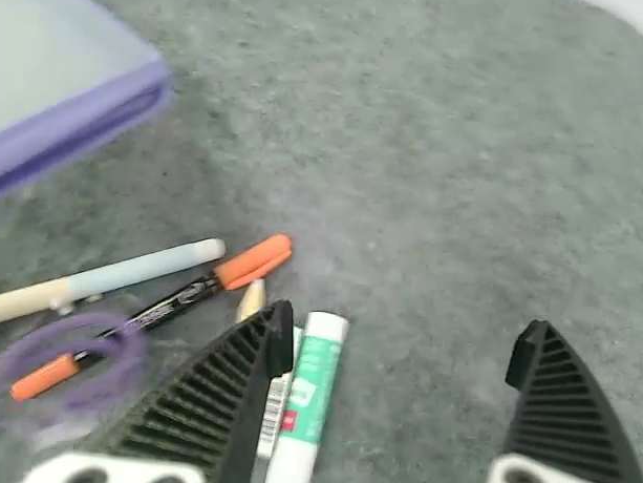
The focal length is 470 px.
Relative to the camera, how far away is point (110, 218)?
9.78 inches

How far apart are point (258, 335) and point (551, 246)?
0.240m

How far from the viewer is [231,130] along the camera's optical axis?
279mm

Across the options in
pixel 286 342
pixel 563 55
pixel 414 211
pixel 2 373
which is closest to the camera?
pixel 286 342

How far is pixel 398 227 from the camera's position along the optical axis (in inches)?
10.95

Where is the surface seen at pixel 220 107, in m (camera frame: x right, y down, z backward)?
(-0.060, -0.079, -0.282)

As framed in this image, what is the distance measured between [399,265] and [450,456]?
0.102m

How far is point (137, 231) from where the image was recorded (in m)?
0.249

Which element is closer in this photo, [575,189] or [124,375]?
[124,375]

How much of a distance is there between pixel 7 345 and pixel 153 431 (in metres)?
0.178

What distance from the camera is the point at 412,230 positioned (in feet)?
0.916

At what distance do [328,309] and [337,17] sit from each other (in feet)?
0.659

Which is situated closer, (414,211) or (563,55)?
(414,211)

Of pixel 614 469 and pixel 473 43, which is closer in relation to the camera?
pixel 614 469

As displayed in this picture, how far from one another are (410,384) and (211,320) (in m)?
0.109

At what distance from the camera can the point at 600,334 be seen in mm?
280

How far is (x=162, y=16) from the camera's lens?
11.64 inches

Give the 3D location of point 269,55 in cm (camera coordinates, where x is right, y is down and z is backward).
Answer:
(-3.3, -11.8, -30.1)

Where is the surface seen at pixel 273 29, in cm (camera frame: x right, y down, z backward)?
(-3.1, -13.7, -30.8)

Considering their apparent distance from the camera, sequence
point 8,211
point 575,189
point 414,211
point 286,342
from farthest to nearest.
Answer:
point 575,189 > point 414,211 > point 8,211 > point 286,342

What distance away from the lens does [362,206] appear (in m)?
0.278

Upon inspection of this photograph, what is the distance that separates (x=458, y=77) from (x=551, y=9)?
115mm

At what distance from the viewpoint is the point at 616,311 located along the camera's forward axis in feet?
0.942
